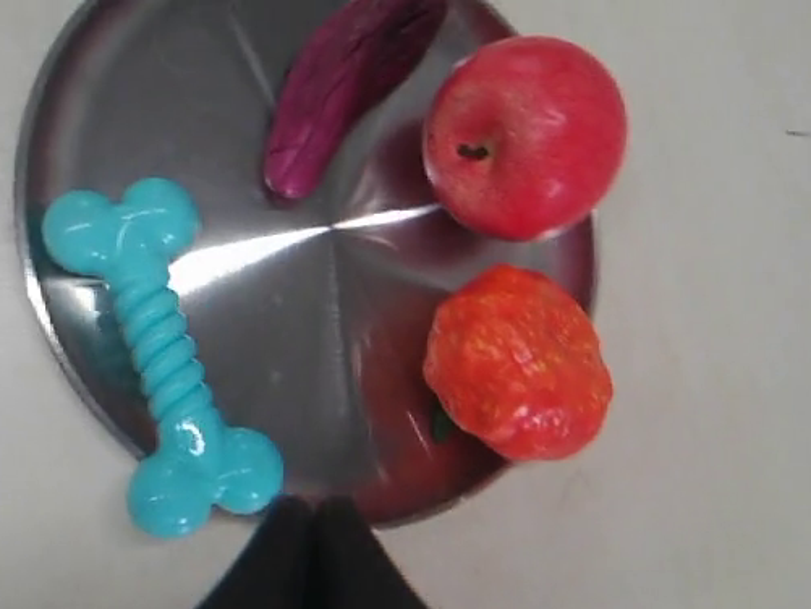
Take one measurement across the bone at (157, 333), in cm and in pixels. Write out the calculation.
True size ≈ 12.0 cm
Edges: (115, 201), (213, 507)
Apparent size = √((213 − 115)² + (507 − 201)²) = 321 px
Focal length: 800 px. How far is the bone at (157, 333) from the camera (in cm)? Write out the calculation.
Distance from the camera = focal length × true size / apparent size = 800 × 12.0 / 321 = 29.9 cm
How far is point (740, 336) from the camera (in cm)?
42.6
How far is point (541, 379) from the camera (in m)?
0.304
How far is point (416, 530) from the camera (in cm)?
35.8
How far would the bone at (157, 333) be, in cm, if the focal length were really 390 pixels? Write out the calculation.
Distance from the camera = focal length × true size / apparent size = 390 × 12.0 / 321 = 14.6 cm
